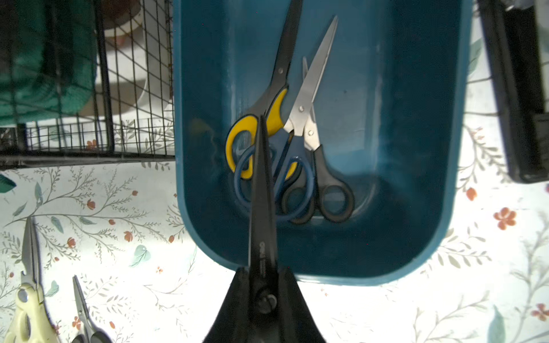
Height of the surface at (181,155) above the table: 0.065 m
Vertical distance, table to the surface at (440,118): 0.058 m
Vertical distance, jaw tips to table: 0.093 m
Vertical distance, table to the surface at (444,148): 0.062 m
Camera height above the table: 0.183 m
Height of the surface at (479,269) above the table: 0.000 m
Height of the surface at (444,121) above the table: 0.061 m
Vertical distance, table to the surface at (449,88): 0.062 m
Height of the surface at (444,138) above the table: 0.062 m
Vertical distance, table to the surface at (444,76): 0.059 m
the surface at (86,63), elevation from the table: 0.098 m
